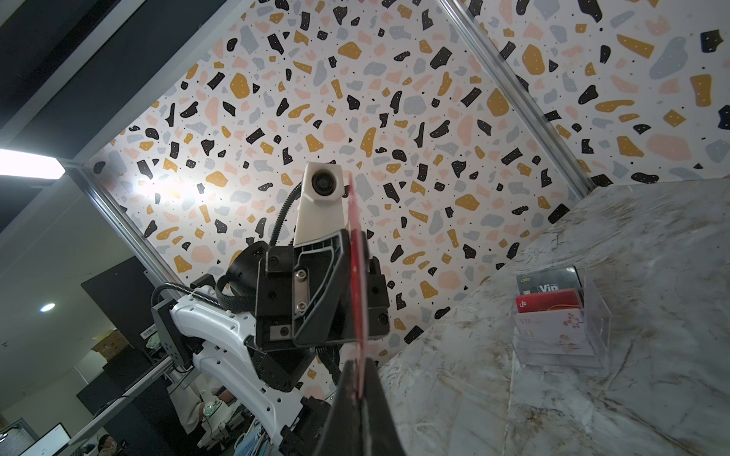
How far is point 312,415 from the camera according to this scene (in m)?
0.412

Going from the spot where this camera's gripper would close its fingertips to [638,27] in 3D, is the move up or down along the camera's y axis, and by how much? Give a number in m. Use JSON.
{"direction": "up", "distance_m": 0.335}

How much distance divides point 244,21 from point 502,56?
27.30 inches

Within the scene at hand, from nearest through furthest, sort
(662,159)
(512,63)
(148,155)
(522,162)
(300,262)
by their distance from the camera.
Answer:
(300,262) → (662,159) → (512,63) → (522,162) → (148,155)

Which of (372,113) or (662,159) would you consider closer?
(662,159)

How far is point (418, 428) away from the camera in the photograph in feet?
1.399

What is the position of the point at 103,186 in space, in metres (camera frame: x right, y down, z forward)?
(-0.732, -0.104, 0.731)

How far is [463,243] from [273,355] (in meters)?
0.584

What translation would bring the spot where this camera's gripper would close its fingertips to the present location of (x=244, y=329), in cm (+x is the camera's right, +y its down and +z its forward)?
(-14.3, 7.2, 22.7)

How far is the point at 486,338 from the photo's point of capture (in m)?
0.482

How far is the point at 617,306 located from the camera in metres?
0.356

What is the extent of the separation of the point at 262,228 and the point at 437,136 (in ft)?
1.792

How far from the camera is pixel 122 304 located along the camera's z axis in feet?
2.467

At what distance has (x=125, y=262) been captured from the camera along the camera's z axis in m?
0.784

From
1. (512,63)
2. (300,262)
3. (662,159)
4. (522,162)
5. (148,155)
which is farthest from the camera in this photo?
(148,155)

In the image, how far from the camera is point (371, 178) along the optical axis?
71.3 centimetres

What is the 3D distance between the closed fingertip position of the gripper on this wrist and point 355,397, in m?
0.022

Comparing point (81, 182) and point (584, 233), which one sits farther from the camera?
point (81, 182)

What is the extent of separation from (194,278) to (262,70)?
58.8cm

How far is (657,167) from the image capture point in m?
0.496

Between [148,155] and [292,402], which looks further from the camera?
[148,155]

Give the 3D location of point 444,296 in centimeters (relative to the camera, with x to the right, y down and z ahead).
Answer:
(23.7, 18.9, 71.5)

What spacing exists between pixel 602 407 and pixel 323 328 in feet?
1.118

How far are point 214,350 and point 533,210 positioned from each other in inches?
31.03

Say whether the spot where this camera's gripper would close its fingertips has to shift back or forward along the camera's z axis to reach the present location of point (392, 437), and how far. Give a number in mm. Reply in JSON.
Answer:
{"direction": "back", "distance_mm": 34}

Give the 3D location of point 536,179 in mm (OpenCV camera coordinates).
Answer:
(472, -114, 682)

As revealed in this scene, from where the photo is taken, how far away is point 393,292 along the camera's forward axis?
0.725 meters
